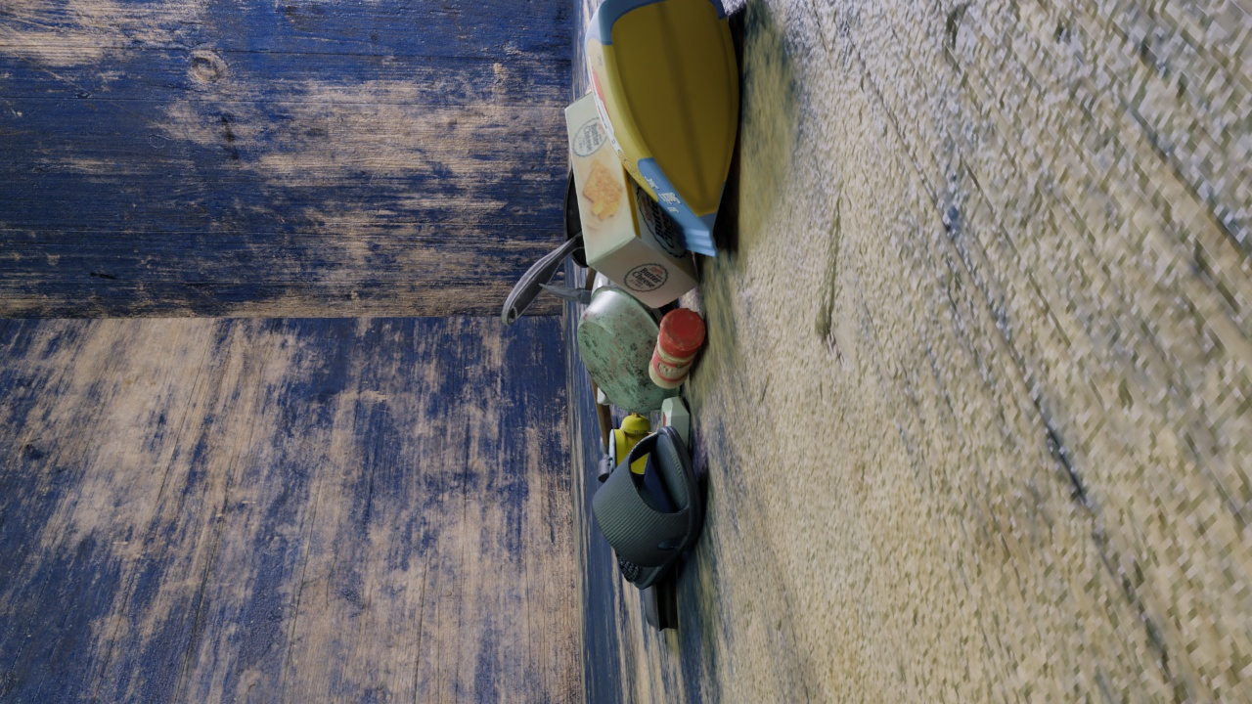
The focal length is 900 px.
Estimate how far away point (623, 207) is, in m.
0.846
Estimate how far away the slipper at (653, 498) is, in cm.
91.0
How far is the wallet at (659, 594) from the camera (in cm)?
105.0
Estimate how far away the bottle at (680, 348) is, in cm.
85.7
